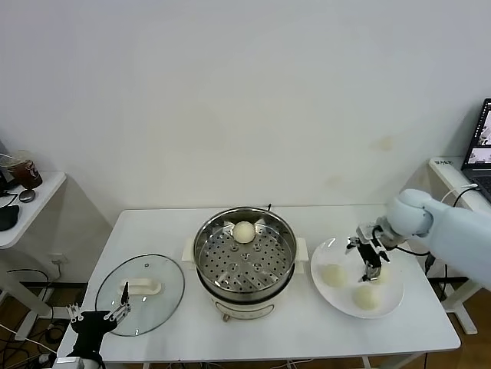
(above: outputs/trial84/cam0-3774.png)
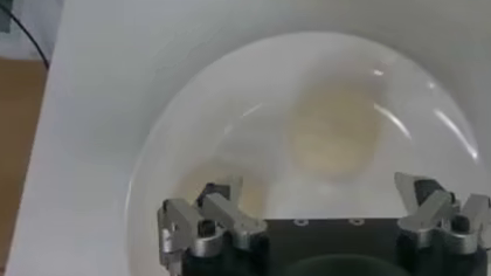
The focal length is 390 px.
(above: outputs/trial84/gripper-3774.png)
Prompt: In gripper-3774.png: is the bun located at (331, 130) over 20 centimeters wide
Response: No.

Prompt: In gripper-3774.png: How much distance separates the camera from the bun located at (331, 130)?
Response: Its depth is about 34.9 centimeters.

